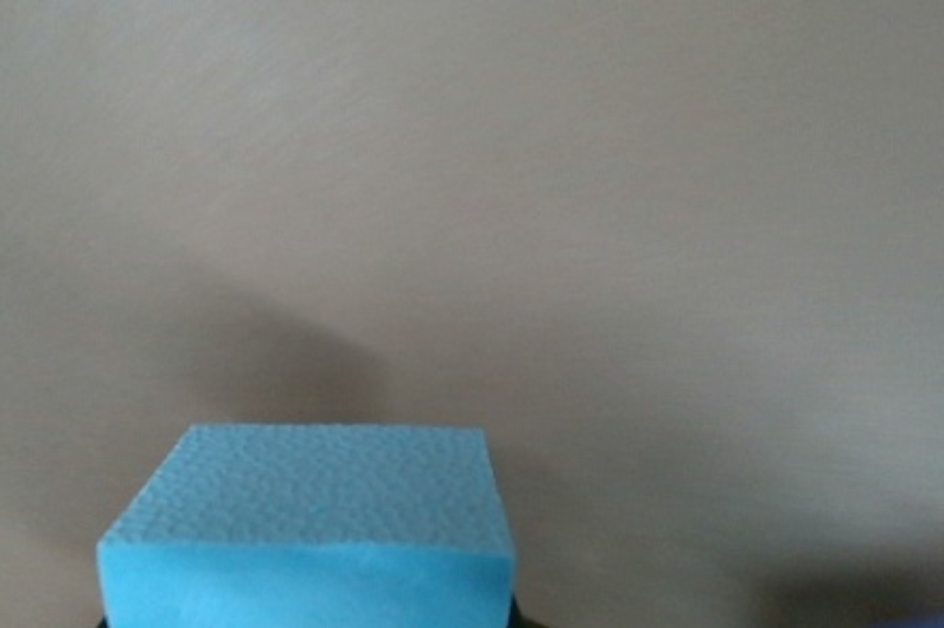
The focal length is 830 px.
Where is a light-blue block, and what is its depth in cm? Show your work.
Pixel: (306, 579)
Endpoints: (109, 622), (505, 622)
Span in the image = 505 - 109 = 396 px
True span ≈ 5.8 cm
Depth = focal length * true span / span in the image = 830 * 5.8 / 396 = 12.2 cm
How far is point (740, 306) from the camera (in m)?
0.207
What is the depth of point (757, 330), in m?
0.207
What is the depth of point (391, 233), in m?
0.205
